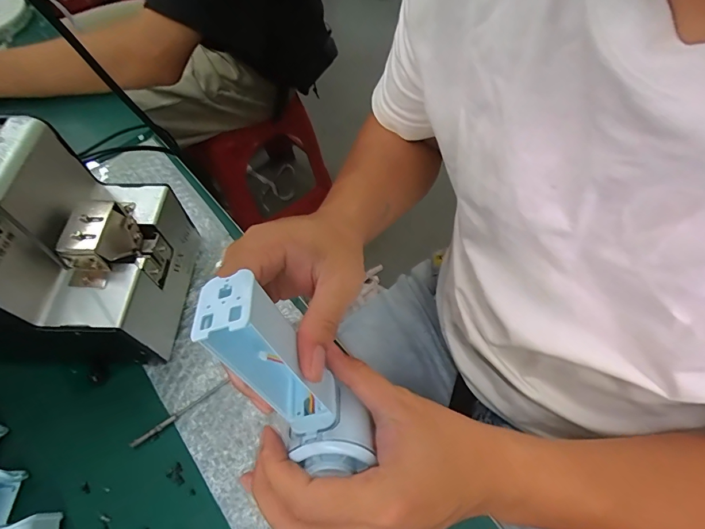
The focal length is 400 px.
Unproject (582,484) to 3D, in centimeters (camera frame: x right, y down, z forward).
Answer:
(13.3, 12.8, 23.2)

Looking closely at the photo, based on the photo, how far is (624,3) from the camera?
0.168 meters

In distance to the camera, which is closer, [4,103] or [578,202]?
[578,202]

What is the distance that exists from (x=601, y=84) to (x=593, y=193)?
5.9cm

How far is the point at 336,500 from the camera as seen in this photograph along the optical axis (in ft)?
0.626

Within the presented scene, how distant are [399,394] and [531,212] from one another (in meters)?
0.147

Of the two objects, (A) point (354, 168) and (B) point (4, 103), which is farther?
(B) point (4, 103)

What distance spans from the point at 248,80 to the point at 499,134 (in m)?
0.688

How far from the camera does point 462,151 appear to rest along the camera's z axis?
0.305 meters

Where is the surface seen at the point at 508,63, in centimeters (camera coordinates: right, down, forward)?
(9.0, -11.7, 23.2)

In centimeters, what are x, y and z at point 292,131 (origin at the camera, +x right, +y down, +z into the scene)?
(-15.3, -34.3, 102.7)

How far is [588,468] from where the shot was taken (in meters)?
0.239

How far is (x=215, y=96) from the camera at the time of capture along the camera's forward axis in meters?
0.809

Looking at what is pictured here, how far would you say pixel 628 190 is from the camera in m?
0.205

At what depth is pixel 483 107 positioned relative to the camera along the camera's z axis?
0.265 m

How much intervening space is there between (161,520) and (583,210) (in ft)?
1.108

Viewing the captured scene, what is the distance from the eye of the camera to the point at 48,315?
255 millimetres

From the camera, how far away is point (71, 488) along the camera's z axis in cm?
28.1

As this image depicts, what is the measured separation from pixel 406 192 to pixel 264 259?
0.617 feet

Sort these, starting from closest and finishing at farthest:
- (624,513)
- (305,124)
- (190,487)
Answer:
(624,513) < (190,487) < (305,124)

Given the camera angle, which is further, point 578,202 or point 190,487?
point 190,487

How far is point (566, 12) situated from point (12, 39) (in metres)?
0.810

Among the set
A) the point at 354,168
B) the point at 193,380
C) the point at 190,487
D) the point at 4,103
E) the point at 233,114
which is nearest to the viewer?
the point at 190,487
